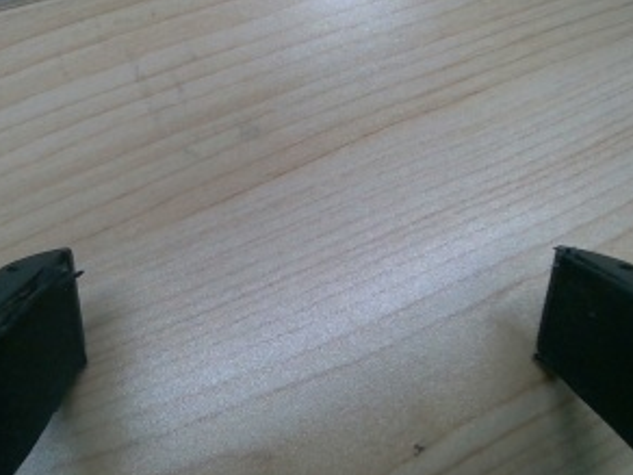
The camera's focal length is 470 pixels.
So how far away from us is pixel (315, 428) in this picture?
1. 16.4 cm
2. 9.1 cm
2
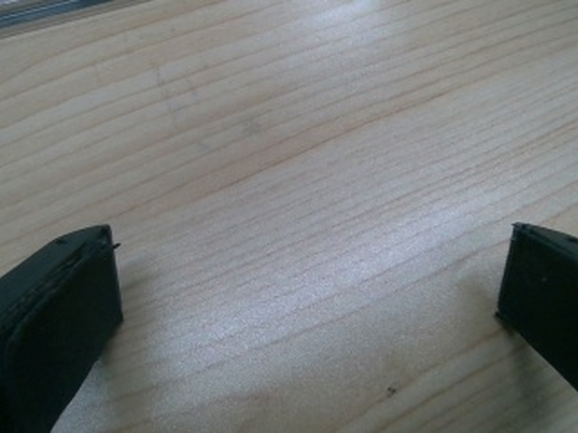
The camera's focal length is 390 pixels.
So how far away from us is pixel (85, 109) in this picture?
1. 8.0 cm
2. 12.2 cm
2
